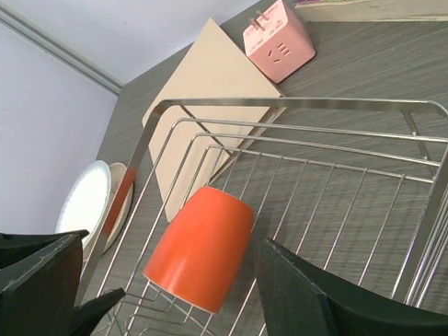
[request] To bring the smooth orange cup to the book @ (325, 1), is the motion to the right or to the left in the image?
[reply] Right.
[request] To land on the book, should the smooth orange cup move up or down on screen?
[reply] Up.
